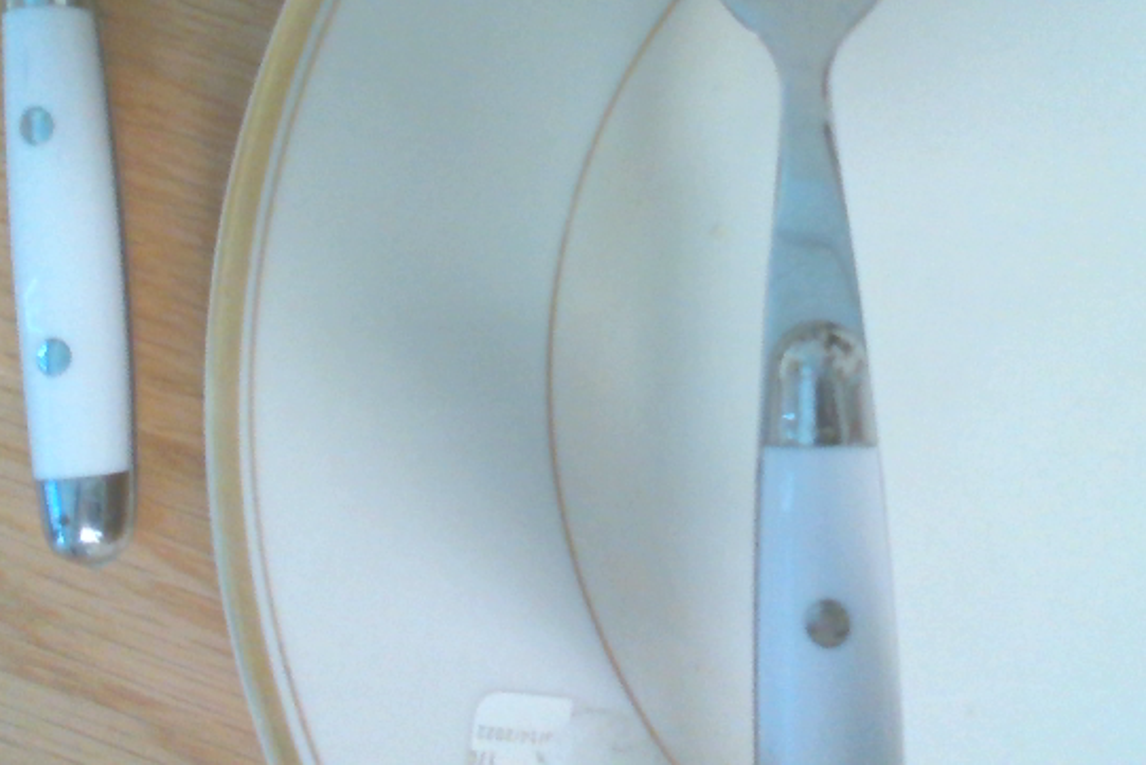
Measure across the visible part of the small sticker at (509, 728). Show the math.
True size ≈ 1.4 cm
Opposite edges: (473, 728), (566, 728)
Size in pixels = 566 - 473 = 93 px
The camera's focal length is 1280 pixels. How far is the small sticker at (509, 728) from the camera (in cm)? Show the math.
Distance from the camera = focal length × true size / size in pixels = 1280 × 1.4 / 93 = 19.3 cm
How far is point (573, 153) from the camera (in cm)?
18.3
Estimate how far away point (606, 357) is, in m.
0.187
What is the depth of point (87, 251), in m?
0.184
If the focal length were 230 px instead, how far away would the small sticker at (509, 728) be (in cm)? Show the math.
Distance from the camera = focal length × true size / size in pixels = 230 × 1.4 / 93 = 3.5 cm
